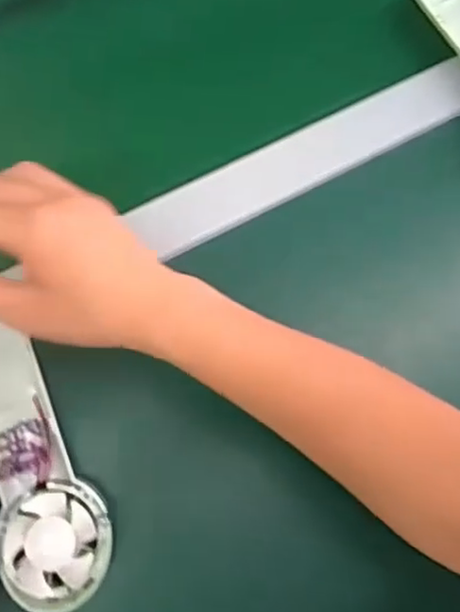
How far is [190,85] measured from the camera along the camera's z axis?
0.569 metres

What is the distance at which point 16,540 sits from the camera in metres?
0.346

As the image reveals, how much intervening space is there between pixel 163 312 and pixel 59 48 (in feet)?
1.117

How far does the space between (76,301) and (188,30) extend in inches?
13.24

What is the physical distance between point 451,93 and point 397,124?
56 mm

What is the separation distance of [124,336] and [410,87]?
303 millimetres

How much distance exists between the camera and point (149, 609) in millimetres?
439

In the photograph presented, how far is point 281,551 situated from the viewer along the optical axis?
430mm

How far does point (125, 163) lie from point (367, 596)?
401mm

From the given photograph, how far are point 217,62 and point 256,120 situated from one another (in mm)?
64

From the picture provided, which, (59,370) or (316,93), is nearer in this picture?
(59,370)

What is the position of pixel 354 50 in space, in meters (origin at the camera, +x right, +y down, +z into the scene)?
(0.103, -0.216, 0.522)

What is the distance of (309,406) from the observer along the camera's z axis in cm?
33.4

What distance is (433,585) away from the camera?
0.378 meters

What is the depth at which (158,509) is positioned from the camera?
45.1cm

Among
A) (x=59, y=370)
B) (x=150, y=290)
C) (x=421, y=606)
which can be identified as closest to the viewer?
(x=150, y=290)

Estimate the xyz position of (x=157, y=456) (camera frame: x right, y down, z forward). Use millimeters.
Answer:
(-53, 102, 455)

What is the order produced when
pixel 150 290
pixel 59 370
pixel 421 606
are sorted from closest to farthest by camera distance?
pixel 150 290
pixel 421 606
pixel 59 370

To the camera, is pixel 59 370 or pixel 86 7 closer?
pixel 59 370

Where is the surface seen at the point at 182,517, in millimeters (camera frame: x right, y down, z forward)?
(-35, 139, 449)

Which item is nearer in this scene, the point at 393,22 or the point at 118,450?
the point at 118,450

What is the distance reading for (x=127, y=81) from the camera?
1.861ft

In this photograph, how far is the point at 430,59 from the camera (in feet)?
1.675
